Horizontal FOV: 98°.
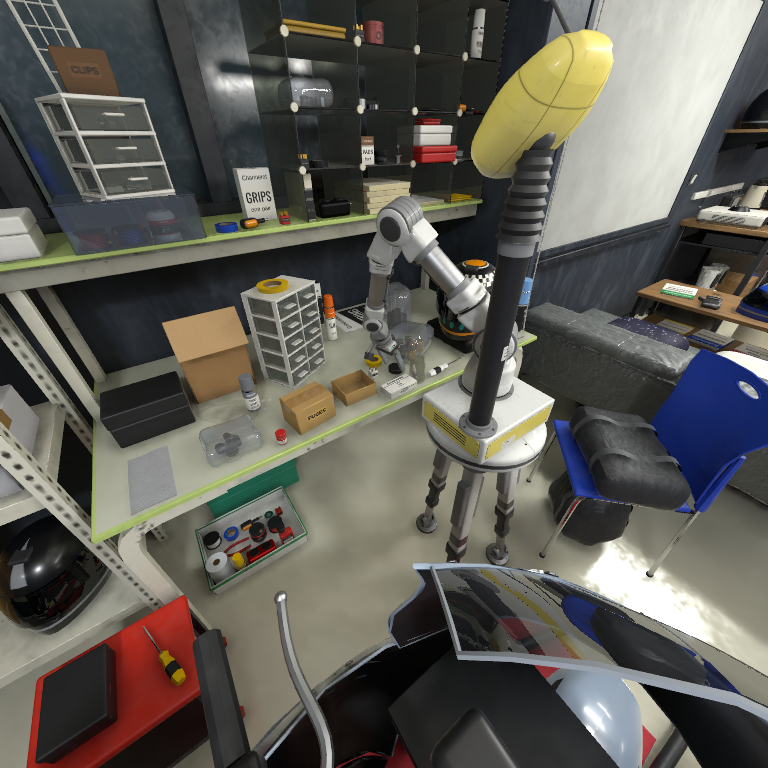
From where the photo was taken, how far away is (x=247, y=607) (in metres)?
1.303

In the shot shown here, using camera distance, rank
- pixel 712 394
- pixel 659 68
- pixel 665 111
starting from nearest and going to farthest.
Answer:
pixel 712 394 < pixel 659 68 < pixel 665 111

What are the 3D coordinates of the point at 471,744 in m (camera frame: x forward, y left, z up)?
(0.232, -0.061, -0.251)

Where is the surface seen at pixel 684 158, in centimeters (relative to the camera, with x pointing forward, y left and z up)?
(234.5, -211.6, 158.8)

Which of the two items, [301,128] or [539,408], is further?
[301,128]

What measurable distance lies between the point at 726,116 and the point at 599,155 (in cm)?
166.1

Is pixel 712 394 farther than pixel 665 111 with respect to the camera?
No

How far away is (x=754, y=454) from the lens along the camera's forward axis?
1365 millimetres

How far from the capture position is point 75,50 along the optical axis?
0.706m

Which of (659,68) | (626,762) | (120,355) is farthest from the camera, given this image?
(659,68)

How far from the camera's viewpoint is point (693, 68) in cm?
189.0

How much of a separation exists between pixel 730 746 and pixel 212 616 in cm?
146.0

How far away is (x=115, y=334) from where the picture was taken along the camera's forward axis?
124.0 cm

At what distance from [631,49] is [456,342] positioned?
64.32 inches

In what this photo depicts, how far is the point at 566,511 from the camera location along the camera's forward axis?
1413mm

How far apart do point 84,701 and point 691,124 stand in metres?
3.876

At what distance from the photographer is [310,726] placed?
0.600 meters

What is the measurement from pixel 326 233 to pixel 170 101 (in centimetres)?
62.0

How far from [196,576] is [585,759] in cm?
145.5

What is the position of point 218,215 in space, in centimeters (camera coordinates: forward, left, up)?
(122.7, 60.9, 62.0)

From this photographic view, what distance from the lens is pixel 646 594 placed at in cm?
132.5

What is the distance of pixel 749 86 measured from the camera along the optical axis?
2410 millimetres

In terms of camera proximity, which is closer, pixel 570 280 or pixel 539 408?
pixel 539 408
